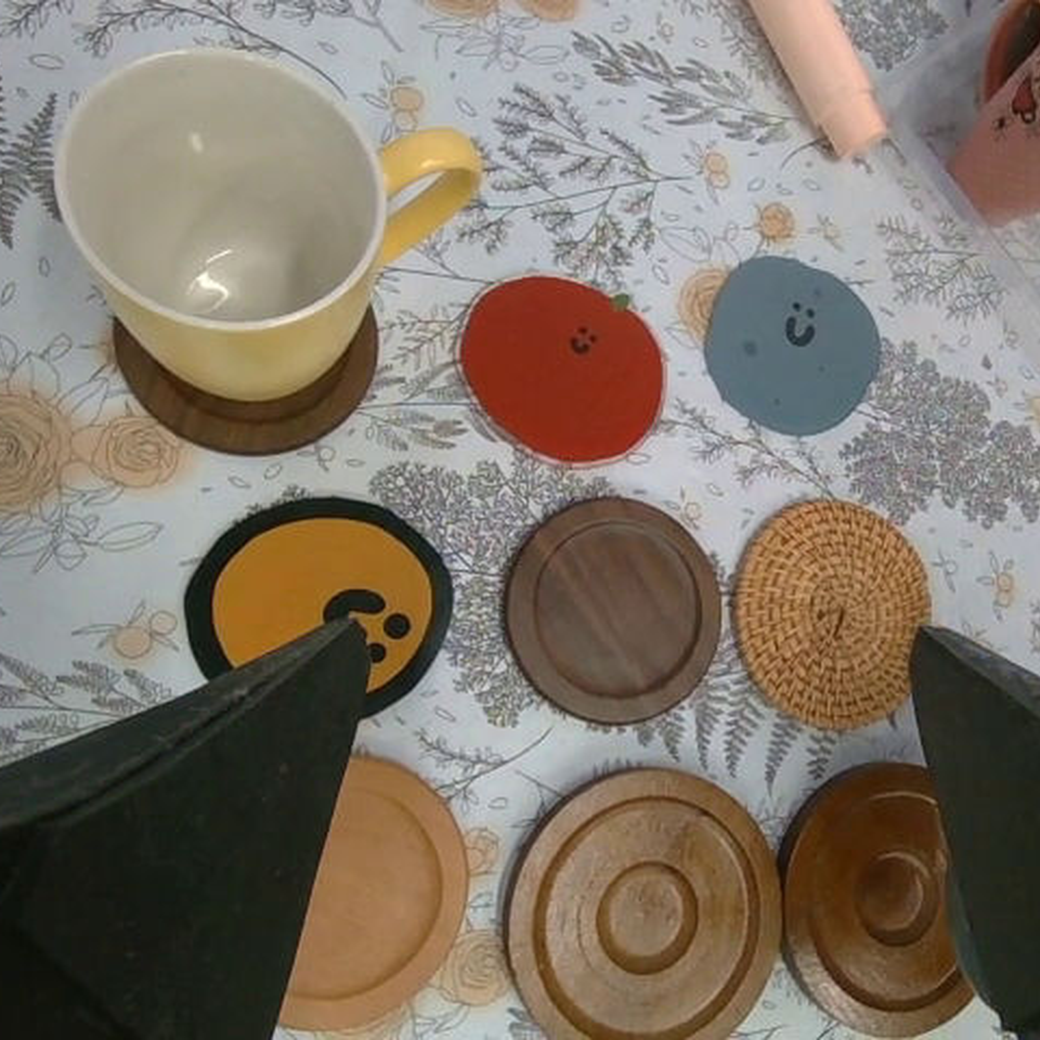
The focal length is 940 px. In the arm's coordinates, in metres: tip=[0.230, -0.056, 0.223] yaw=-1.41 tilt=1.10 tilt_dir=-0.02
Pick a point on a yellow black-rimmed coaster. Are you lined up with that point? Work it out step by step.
Yellow black-rimmed coaster: pixel (321, 557)
Where the gripper would land if lowered straight down: (444, 687)
Error right in the image: about -0.046 m
Error up in the image: about 0.046 m
Image right, in the arm's axes = (cos(yaw), sin(yaw)) = (cos(-1.41), sin(-1.41)) = (0.160, -0.987)
Image up, in the arm's axes = (-sin(yaw), cos(yaw)) = (0.987, 0.160)
Move = error right * image right + error up * image up = -0.046 * (0.160, -0.987) + 0.046 * (0.987, 0.160) = (0.038, 0.053) m
Goal = tip + move = (0.230, -0.056) + (0.038, 0.053) = (0.268, -0.003) m
Length of the move = sqrt(0.038^2 + 0.053^2) = 0.065 m
Lined up (within 0.02 m)? 0.065 >= 0.02, so no
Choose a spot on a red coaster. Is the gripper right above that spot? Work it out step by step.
Red coaster: pixel (557, 352)
Where the gripper would land if lowered straight down: (444, 687)
Error right in the image: about 0.040 m
Error up in the image: about 0.136 m
Image right, in the arm's axes = (cos(yaw), sin(yaw)) = (cos(-1.41), sin(-1.41)) = (0.160, -0.987)
Image up, in the arm's axes = (-sin(yaw), cos(yaw)) = (0.987, 0.160)
Move = error right * image right + error up * image up = 0.040 * (0.160, -0.987) + 0.136 * (0.987, 0.160) = (0.141, -0.018) m
Goal = tip + move = (0.230, -0.056) + (0.141, -0.018) = (0.371, -0.074) m
Length of the move = sqrt(0.141^2 + (-0.018)^2) = 0.142 m
Lined up (within 0.02 m)? 0.142 >= 0.02, so no
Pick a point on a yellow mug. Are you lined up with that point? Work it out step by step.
Yellow mug: pixel (226, 183)
Where the gripper would land if lowered straight down: (444, 687)
Error right in the image: about -0.084 m
Error up in the image: about 0.161 m
Image right, in the arm's axes = (cos(yaw), sin(yaw)) = (cos(-1.41), sin(-1.41)) = (0.160, -0.987)
Image up, in the arm's axes = (-sin(yaw), cos(yaw)) = (0.987, 0.160)
Move = error right * image right + error up * image up = -0.084 * (0.160, -0.987) + 0.161 * (0.987, 0.160) = (0.145, 0.109) m
Goal = tip + move = (0.230, -0.056) + (0.145, 0.109) = (0.375, 0.053) m
Length of the move = sqrt(0.145^2 + 0.109^2) = 0.181 m
Lined up (within 0.02 m)? 0.181 >= 0.02, so no
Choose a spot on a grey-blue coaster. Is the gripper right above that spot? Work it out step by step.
Grey-blue coaster: pixel (794, 330)
Where the gripper would land if lowered straight down: (444, 687)
Error right in the image: about 0.150 m
Error up in the image: about 0.162 m
Image right, in the arm's axes = (cos(yaw), sin(yaw)) = (cos(-1.41), sin(-1.41)) = (0.160, -0.987)
Image up, in the arm's axes = (-sin(yaw), cos(yaw)) = (0.987, 0.160)
Move = error right * image right + error up * image up = 0.150 * (0.160, -0.987) + 0.162 * (0.987, 0.160) = (0.184, -0.122) m
Goal = tip + move = (0.230, -0.056) + (0.184, -0.122) = (0.414, -0.178) m
Length of the move = sqrt(0.184^2 + (-0.122)^2) = 0.221 m
Lined up (within 0.02 m)? 0.221 >= 0.02, so no
